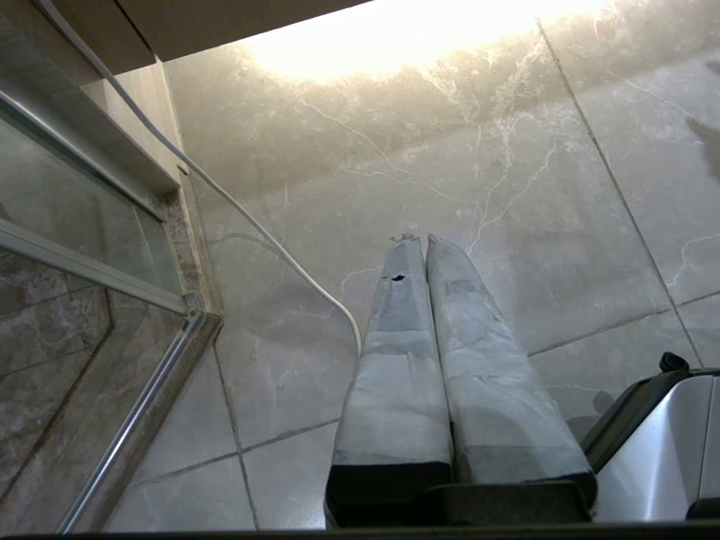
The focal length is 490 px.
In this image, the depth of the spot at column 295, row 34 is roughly 0.719 m.
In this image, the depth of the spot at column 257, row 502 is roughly 0.555 m.
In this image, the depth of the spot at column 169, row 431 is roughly 0.583 m.
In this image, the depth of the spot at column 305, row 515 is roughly 0.548 m.
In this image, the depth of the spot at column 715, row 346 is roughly 0.573 m.
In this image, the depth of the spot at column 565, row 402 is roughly 0.560 m.
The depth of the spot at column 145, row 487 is 0.566 m.
